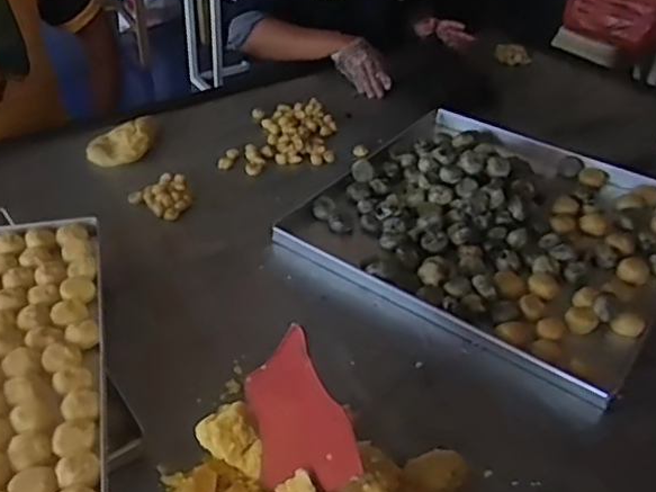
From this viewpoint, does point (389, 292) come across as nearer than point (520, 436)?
No

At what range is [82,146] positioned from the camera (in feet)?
3.74

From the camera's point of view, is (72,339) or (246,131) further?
(246,131)

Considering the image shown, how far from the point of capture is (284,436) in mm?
596

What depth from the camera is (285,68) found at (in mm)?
1590

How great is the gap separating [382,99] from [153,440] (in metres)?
0.91

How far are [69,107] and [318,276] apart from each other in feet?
2.66

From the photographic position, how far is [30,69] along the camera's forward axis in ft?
4.24

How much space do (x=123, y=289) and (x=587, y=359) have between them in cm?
61.3

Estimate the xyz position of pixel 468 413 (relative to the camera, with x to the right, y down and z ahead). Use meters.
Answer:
(0.159, 0.190, 0.751)

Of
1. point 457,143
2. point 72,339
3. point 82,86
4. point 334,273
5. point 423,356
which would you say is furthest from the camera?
point 82,86

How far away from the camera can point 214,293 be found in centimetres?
90.1

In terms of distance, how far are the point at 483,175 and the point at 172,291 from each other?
1.642 feet

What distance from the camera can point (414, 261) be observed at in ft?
3.09

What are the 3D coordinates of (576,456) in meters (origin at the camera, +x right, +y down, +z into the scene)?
(0.262, 0.222, 0.703)

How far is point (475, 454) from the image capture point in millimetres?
697

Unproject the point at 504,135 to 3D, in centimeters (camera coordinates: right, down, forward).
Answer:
(31.8, -19.9, 121.2)

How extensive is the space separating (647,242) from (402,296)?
1.303 feet

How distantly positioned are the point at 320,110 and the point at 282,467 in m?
0.80

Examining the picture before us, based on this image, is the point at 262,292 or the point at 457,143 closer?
the point at 262,292

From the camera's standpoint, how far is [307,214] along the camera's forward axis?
3.323 feet

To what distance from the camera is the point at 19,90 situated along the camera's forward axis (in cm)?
128.6

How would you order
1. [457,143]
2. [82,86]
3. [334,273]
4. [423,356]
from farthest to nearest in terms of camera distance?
[82,86], [457,143], [334,273], [423,356]
